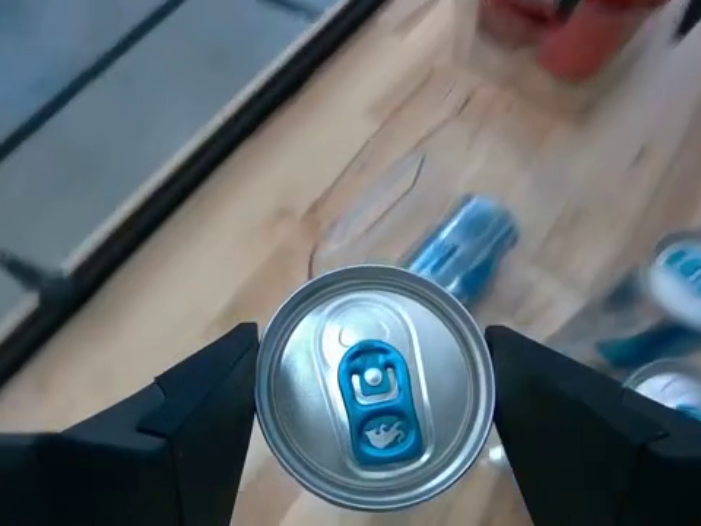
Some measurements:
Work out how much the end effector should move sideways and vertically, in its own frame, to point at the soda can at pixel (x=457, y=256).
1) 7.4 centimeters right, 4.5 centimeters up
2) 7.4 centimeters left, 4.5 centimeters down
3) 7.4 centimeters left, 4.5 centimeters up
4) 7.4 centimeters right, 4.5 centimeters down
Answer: 4)
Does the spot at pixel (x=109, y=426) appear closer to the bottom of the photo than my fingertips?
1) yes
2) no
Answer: 1)
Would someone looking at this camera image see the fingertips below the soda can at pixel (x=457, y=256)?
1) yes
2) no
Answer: 1)
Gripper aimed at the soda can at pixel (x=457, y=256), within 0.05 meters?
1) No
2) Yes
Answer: 1)
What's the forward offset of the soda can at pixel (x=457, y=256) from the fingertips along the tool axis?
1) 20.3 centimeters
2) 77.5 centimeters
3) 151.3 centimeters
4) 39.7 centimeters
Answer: 1)
